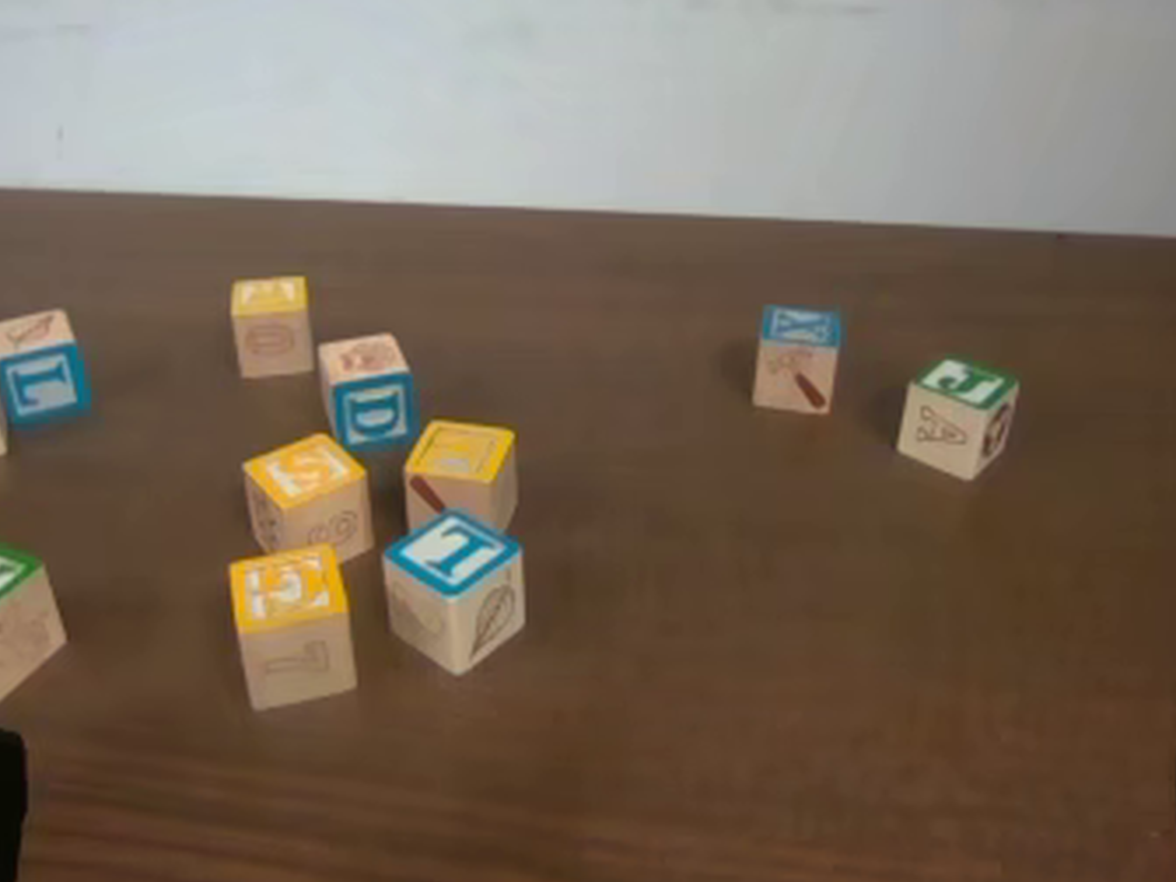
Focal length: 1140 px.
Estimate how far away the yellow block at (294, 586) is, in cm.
31.7
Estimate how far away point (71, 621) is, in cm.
35.4
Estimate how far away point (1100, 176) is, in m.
0.592
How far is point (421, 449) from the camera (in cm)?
38.2
